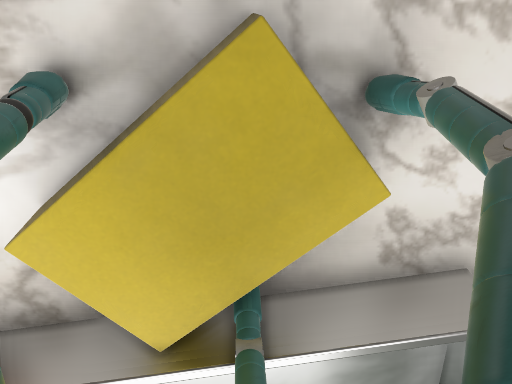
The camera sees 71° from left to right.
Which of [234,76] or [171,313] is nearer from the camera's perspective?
[234,76]

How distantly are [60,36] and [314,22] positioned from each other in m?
0.105

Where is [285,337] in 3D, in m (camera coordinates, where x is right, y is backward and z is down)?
(0.016, -0.193, 0.078)

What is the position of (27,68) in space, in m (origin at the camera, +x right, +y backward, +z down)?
(-0.096, -0.152, -0.052)

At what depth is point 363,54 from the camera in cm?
16.0

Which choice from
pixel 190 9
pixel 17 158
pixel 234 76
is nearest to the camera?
pixel 234 76

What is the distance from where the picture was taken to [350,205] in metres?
0.155

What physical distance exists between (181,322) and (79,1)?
0.148 meters

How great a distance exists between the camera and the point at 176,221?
15.2 centimetres

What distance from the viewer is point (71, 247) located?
0.503 ft

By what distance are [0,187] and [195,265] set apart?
10.4 centimetres

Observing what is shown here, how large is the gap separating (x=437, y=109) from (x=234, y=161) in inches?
2.86

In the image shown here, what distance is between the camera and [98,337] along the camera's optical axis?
8.10 inches

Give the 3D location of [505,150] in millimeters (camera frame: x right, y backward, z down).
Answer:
(56, -81, -9)

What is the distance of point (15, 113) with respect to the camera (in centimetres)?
11.0

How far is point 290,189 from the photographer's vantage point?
0.489ft

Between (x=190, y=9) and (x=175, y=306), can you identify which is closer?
(x=190, y=9)

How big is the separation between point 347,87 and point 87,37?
0.374ft

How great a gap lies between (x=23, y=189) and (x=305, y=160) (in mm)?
138

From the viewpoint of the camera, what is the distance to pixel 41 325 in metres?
0.218

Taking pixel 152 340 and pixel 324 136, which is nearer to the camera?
pixel 324 136

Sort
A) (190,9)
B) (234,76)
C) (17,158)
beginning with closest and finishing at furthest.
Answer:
(234,76)
(190,9)
(17,158)

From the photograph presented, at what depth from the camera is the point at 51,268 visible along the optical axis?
15.7 cm
